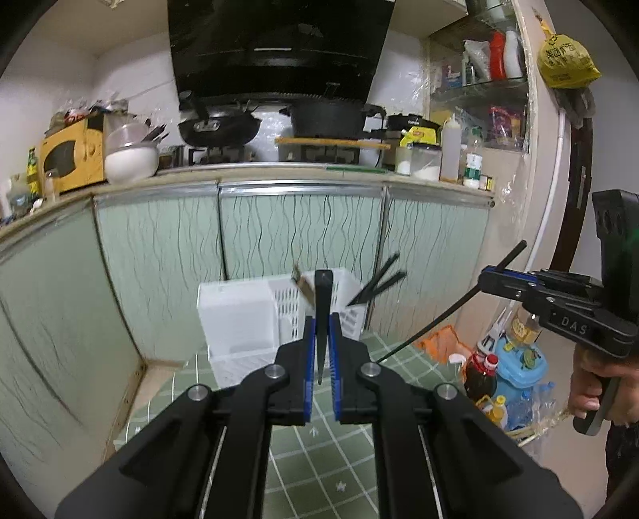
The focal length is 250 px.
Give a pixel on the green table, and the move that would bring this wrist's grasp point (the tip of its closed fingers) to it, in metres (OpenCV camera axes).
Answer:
(320, 459), offset (0.001, 0.242, 0.138)

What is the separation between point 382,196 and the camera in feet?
2.128

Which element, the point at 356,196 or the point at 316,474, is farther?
the point at 356,196

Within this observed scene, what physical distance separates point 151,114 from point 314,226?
1095 millimetres

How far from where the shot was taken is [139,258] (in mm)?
611

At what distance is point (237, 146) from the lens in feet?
2.652

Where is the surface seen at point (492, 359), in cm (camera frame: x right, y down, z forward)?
(54.4, 29.7, 59.0)

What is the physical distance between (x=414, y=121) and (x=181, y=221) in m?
0.935

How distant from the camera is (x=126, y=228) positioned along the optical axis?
0.565 metres

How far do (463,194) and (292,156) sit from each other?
636 millimetres

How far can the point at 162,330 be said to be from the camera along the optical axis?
2.407 ft

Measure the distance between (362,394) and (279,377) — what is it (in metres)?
0.027

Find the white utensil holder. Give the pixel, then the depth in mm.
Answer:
(240, 319), 313 mm

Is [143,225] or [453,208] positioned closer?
[143,225]

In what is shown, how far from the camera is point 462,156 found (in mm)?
731

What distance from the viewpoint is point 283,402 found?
0.211 ft

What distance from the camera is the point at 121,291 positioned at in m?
0.641

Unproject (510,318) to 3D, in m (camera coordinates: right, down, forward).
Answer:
(0.712, 0.203, 0.700)

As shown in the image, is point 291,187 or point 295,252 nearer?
point 291,187
